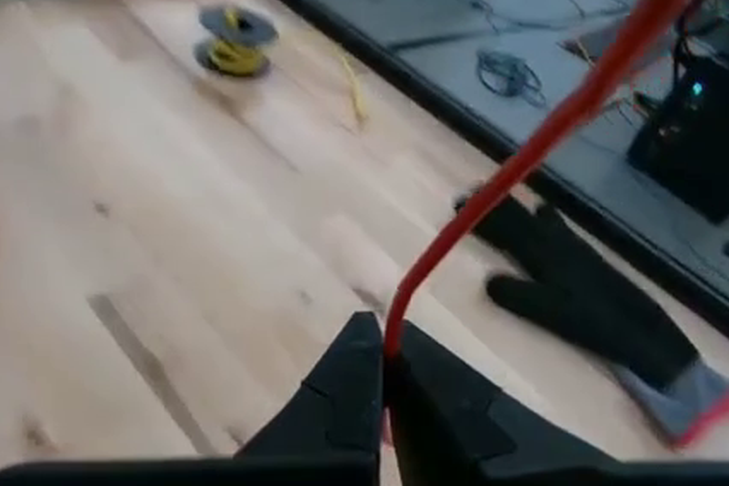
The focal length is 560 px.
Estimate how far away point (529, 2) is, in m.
3.548
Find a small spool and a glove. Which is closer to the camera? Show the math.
Small spool: at (231, 55), depth ~ 47.2 cm
Glove: at (580, 302), depth ~ 36.4 cm
Comparison: 36.4 < 47.2
Closer: glove
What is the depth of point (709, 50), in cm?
212.5
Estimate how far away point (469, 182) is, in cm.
46.2
